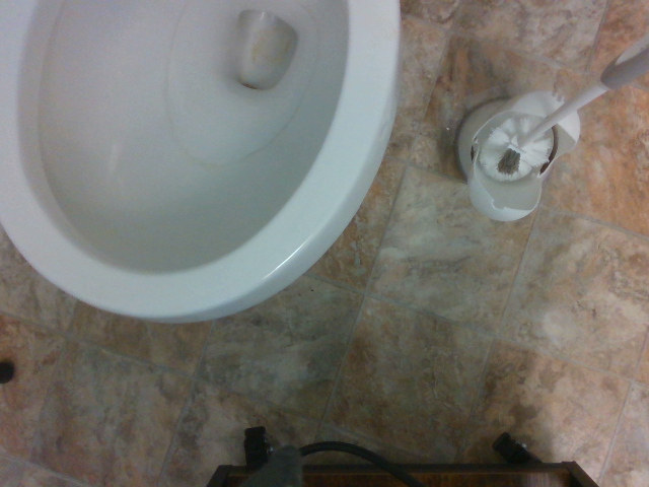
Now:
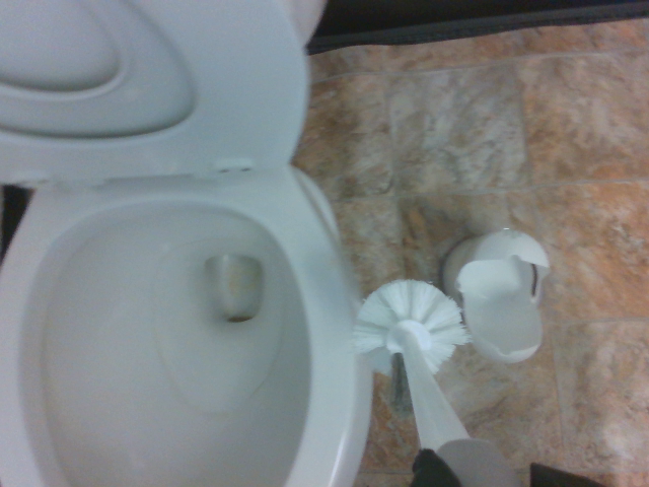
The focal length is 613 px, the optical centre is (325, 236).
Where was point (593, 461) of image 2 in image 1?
[524, 337]
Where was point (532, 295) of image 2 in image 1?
[540, 172]
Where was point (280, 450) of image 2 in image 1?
[263, 208]
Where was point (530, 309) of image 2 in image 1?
[534, 182]
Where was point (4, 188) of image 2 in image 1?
out of view
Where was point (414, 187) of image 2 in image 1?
[473, 28]
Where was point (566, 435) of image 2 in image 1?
[510, 307]
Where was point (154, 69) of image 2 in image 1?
out of view
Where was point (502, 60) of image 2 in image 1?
out of view
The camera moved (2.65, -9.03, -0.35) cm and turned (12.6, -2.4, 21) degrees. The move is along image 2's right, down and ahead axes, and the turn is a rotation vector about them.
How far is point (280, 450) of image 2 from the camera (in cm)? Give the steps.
In image 1: (263, 208)
Lens distortion: small
Without the rotation = (263, 208) rotated by (-12.6, 2.4, -21) degrees = (306, 361)
Disparity in y = 361 − 450 = -89 px
Pixels from centre = 361 − 236 = 125 px
Depth = (focal length × move down − pixels from centre × move ahead) ÷ disparity = (613 × (-9.03) − 125 × (-0.35)) ÷ (-89) = (-5535.39 − (-43.75)) ÷ (-89) = -5491.64 ÷ (-89) = 61.7 cm
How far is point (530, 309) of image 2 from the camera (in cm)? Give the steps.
In image 1: (534, 182)
Lens distortion: small
Without the rotation = (534, 182) rotated by (-12.6, 2.4, -21) degrees = (552, 238)
Disparity in y = 238 − 309 = -71 px
Pixels from centre = 238 − 236 = 2 px
Depth = (focal length × move down − pixels from centre × move ahead) ÷ disparity = (613 × (-9.03) − 2 × (-0.35)) ÷ (-71) = (-5535.39 − (-0.7)) ÷ (-71) = -5534.69 ÷ (-71) = 78.0 cm
